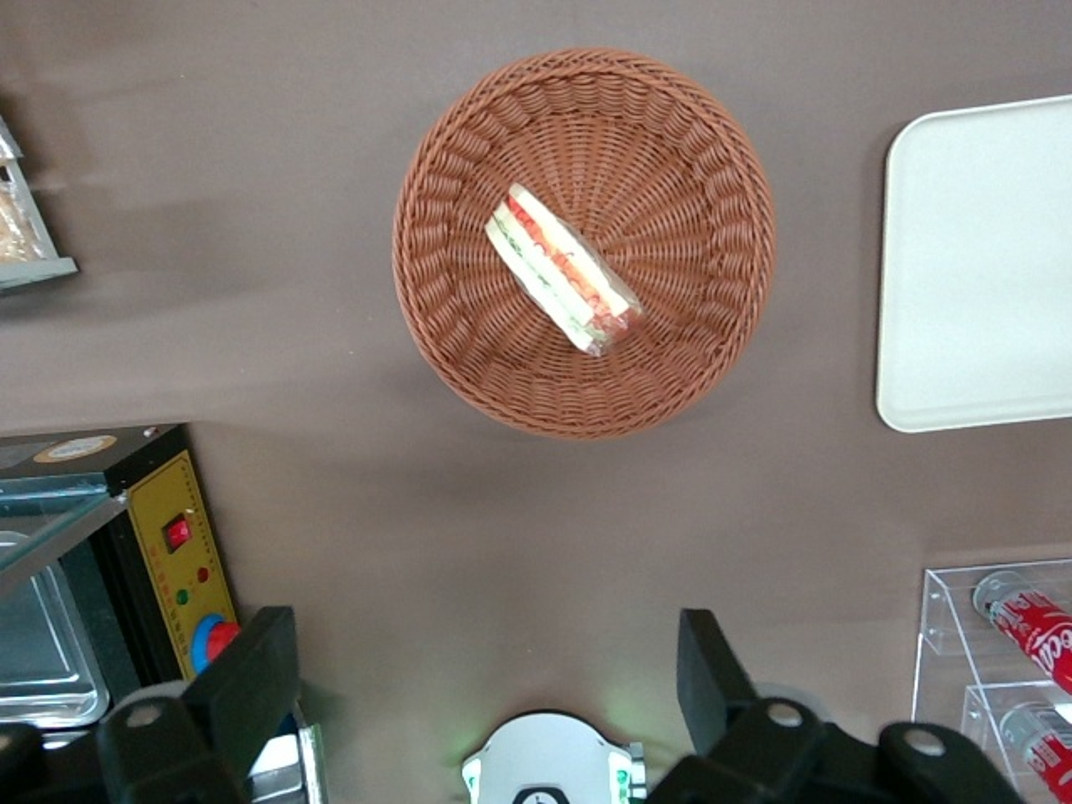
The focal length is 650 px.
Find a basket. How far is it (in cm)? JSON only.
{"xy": [453, 319], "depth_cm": 54.8}
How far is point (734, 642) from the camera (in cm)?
67.1
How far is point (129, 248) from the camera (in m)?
0.56
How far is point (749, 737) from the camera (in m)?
0.10
